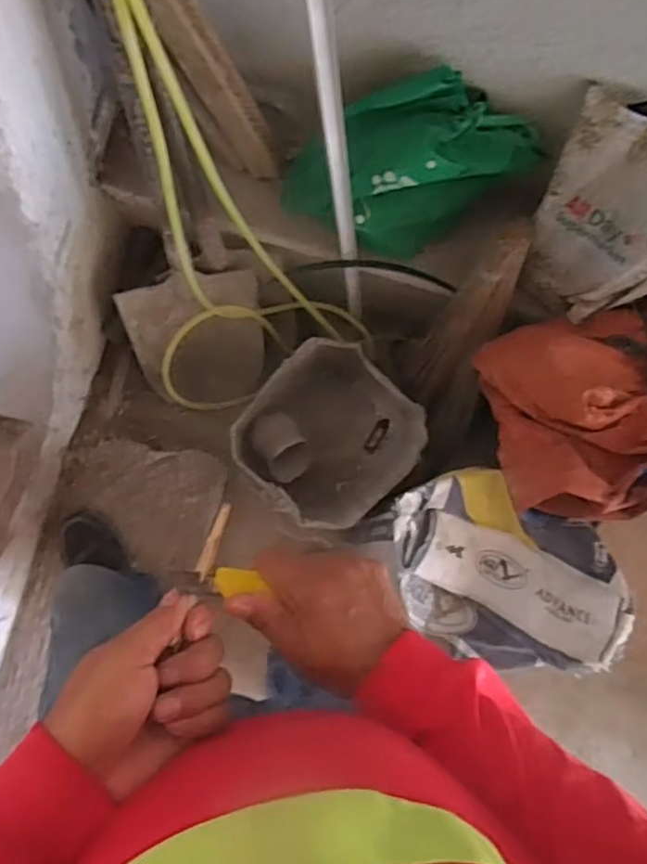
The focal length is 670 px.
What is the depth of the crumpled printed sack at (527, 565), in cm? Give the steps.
Endpoints: (391, 506), (623, 645)
Physical size ≈ 42.4 cm
Apparent size = sqrt((623 - 391)^2 + (645 - 506)^2) = 270 px
Distance = focal length * physical size / apparent size = 670 * 42.4 / 270 = 105.2 cm
